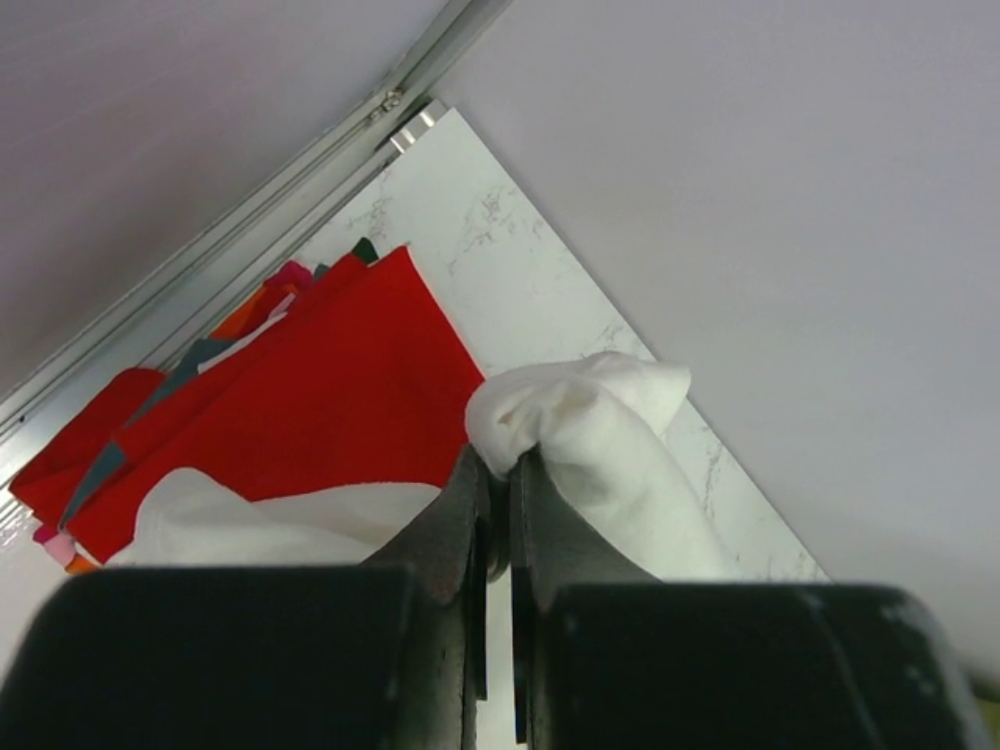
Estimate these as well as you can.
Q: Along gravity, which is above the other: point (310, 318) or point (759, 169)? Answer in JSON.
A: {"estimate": "point (759, 169)"}
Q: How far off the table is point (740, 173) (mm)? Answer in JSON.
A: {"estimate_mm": 196}
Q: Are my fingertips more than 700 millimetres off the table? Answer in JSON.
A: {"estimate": false}
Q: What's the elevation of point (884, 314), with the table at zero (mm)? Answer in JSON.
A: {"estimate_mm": 238}
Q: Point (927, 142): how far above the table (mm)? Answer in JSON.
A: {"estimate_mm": 313}
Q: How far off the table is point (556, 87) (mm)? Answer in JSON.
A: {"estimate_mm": 101}
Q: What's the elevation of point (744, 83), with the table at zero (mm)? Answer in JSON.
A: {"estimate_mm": 234}
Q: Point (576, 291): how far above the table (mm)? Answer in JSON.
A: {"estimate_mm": 0}
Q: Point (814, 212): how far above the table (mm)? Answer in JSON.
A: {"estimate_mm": 230}
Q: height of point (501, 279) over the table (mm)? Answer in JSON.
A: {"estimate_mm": 0}
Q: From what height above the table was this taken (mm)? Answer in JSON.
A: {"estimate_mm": 491}
